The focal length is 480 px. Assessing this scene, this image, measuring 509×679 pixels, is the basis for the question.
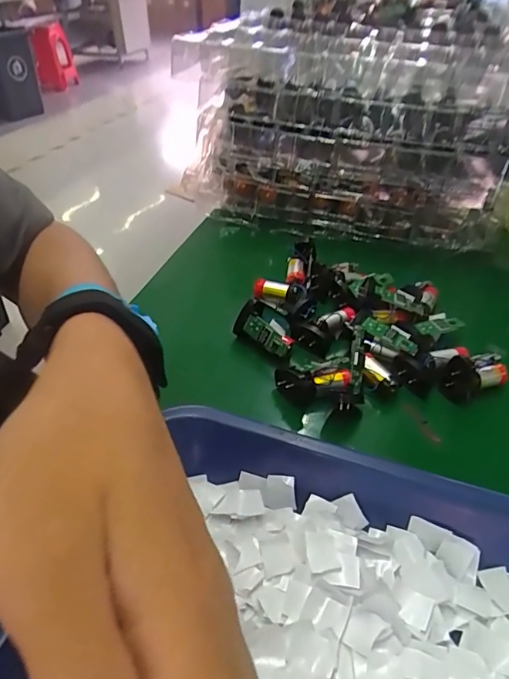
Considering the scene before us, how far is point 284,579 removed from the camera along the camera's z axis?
0.722 ft

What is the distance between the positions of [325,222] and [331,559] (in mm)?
346

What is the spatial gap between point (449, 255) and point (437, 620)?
13.66 inches

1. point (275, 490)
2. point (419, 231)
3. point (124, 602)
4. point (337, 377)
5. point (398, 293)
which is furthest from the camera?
point (419, 231)

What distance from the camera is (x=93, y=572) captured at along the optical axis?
107mm

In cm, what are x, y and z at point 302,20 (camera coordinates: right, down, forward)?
(5.5, -36.4, 54.6)

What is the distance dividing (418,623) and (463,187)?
1.181ft

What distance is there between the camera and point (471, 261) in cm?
46.8

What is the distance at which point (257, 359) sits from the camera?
1.199 ft

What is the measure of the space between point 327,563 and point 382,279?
256 millimetres

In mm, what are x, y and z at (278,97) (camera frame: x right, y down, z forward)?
(22, -216, 427)

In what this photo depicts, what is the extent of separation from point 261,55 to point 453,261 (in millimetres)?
261

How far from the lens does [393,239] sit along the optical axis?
0.473 metres

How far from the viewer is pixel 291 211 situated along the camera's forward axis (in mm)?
496

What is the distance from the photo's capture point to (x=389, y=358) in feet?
1.166

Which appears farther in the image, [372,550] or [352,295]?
[352,295]

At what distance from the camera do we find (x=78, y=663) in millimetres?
92

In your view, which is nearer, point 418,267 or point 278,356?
point 278,356

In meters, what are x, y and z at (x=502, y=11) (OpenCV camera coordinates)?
(0.387, -0.510, 0.745)

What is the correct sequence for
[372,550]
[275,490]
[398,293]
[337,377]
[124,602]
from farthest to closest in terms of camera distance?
[398,293], [337,377], [275,490], [372,550], [124,602]

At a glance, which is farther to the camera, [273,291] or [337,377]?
[273,291]

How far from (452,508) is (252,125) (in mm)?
364

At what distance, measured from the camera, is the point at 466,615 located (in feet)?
0.716
